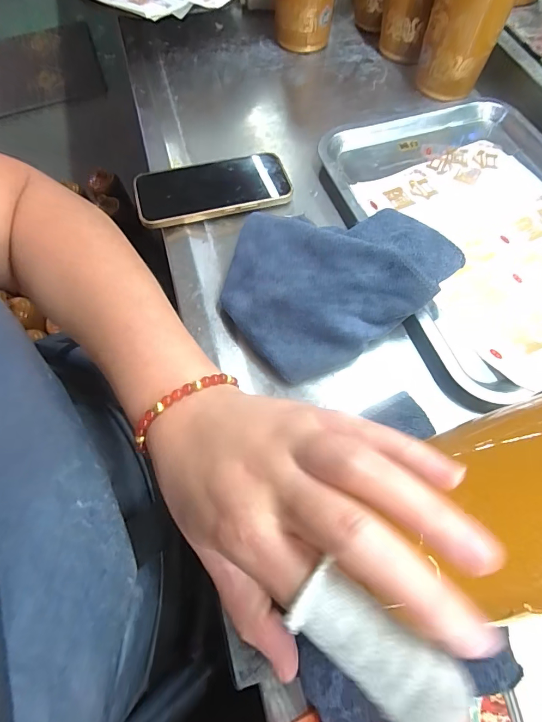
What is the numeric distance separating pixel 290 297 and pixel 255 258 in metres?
0.05

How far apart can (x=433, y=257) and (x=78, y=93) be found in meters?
2.04

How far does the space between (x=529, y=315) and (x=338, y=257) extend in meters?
0.20

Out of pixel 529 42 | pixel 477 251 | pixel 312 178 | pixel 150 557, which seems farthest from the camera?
pixel 529 42

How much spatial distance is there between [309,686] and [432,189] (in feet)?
1.46

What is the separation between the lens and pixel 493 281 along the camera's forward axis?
35.3 centimetres

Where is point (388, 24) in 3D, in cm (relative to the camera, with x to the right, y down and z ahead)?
(16.8, -47.9, 50.2)

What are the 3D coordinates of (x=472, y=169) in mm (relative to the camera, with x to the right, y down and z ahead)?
(236, -226, 417)

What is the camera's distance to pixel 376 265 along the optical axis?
0.29 m

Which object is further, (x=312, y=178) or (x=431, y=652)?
(x=312, y=178)

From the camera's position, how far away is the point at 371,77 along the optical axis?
499 millimetres

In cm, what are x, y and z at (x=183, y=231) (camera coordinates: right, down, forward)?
(-8.8, -13.5, 38.8)

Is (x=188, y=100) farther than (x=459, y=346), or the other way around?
(x=188, y=100)

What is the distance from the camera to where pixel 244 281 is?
329 mm

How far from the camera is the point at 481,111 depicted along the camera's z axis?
0.45 meters

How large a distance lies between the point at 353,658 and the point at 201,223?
1.215ft

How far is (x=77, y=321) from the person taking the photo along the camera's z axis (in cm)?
25.2

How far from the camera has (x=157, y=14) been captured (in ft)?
1.40

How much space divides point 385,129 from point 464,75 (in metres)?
0.13

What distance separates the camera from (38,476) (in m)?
0.18

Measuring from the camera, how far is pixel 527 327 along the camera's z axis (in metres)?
0.33

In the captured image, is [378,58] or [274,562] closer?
[274,562]

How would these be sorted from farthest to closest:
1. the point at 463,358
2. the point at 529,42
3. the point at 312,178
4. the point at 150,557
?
1. the point at 529,42
2. the point at 312,178
3. the point at 463,358
4. the point at 150,557
